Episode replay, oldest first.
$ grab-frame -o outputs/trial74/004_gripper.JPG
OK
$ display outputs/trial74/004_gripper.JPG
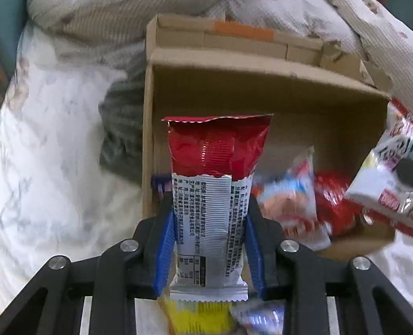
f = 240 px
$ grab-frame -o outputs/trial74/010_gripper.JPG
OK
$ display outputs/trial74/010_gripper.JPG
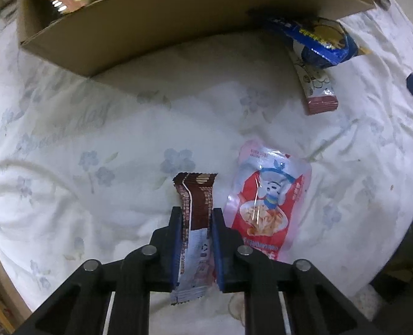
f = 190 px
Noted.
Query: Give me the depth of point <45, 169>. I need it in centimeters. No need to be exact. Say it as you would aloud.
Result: eleven centimetres
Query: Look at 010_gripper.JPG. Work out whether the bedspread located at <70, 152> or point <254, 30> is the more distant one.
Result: point <254, 30>
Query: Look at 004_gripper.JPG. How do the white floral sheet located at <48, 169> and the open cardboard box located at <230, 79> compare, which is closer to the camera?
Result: the open cardboard box
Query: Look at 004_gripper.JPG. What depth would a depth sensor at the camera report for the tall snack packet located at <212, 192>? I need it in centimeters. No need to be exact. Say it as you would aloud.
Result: ten centimetres
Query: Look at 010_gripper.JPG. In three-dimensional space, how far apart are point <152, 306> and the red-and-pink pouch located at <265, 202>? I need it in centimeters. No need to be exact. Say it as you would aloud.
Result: eleven centimetres
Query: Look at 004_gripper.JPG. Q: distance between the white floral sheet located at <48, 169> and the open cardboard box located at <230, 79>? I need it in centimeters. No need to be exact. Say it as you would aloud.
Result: twenty-six centimetres
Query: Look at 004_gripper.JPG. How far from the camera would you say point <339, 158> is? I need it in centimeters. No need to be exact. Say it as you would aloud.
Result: thirty-two centimetres
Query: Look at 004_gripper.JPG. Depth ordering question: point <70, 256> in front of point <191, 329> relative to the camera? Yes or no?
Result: no
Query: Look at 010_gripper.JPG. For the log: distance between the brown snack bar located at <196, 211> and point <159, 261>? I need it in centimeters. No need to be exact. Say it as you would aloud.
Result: four centimetres
